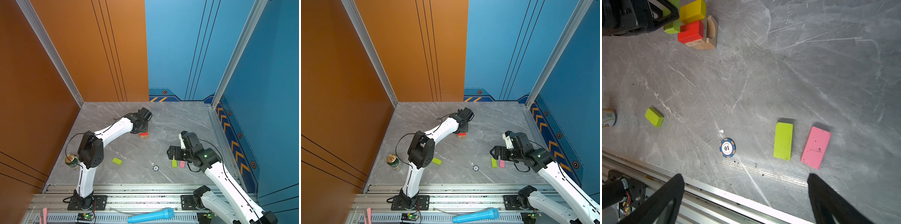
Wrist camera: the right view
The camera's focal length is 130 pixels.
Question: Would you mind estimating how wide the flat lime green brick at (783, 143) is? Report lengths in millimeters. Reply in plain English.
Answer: The real-world width of the flat lime green brick at (783, 143) is close to 29 millimeters.

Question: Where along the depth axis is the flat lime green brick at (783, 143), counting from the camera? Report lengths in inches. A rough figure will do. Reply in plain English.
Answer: The flat lime green brick at (783, 143) has a depth from the camera of 9 inches.

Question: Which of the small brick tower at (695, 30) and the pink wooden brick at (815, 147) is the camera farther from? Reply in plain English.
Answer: From the camera's viewpoint, the farther of the small brick tower at (695, 30) and the pink wooden brick at (815, 147) is the small brick tower.

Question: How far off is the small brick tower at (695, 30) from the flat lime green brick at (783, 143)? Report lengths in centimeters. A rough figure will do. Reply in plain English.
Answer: The straight-line distance between the flat lime green brick at (783, 143) and the small brick tower at (695, 30) is 27 centimeters.

